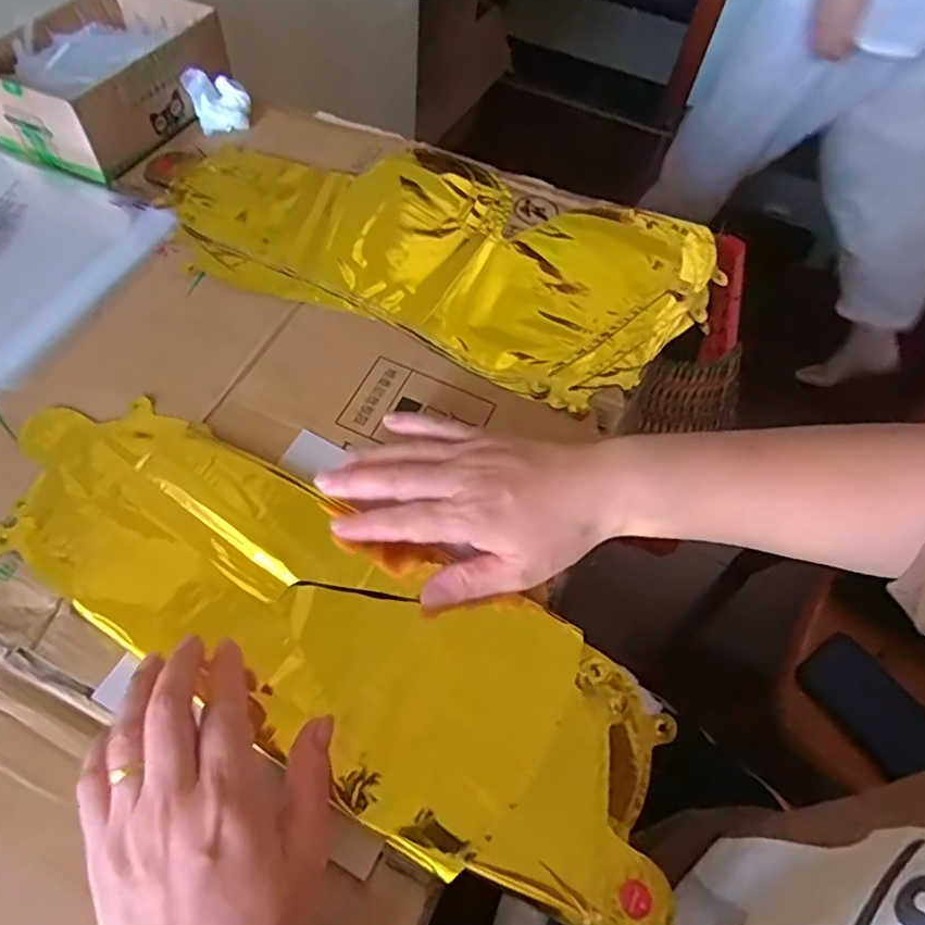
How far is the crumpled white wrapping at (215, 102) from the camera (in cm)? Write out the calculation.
Edge pixels: (190, 99), (251, 99)
Actual size ≈ 5.5 cm
Size in pixels = 251 − 190 = 61 px
Focal length ≈ 650 px
Distance from the camera = focal length × actual size / size in pixels = 650 × 5.5 / 61 = 58.6 cm
